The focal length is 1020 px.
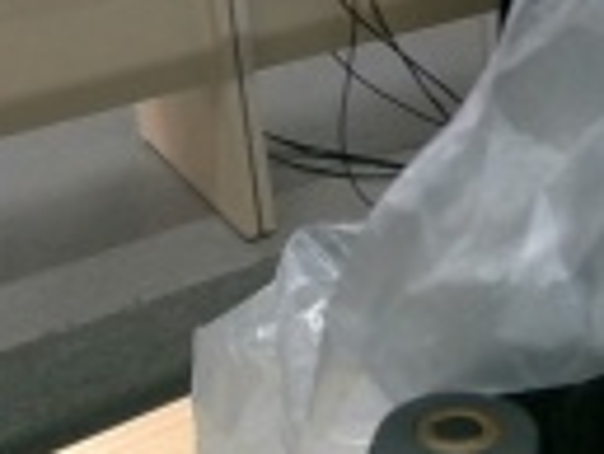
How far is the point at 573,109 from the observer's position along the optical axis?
8.4cm

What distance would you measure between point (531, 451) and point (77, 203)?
7.099 ft

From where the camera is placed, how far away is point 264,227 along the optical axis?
1.978 metres

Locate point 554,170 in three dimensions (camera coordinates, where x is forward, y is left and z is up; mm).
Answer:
(82, -21, 5)

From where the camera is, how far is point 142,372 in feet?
5.517

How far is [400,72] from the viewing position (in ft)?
7.718

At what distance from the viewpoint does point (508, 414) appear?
7.5 cm

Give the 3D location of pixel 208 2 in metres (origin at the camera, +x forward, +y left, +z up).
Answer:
(1.727, 0.146, 0.373)

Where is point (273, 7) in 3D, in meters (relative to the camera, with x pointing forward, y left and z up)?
(1.773, 0.040, 0.379)

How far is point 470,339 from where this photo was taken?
0.273 ft

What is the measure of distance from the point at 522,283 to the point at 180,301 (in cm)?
177.2

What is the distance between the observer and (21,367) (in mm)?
1726

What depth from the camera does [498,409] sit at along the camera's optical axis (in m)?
0.076

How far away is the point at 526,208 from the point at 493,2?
6.347 feet

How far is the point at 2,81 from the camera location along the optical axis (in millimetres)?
1642
